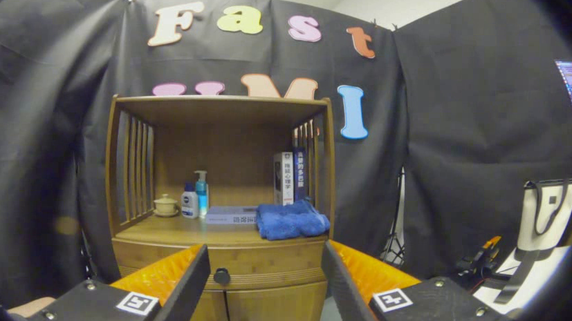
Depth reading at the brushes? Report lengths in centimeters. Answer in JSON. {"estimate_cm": null}
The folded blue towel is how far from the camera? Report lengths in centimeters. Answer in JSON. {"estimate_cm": 52.7}
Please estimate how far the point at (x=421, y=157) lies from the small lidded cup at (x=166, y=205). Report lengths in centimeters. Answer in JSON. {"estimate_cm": 127.3}
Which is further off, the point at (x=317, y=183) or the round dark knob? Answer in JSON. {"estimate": "point at (x=317, y=183)"}
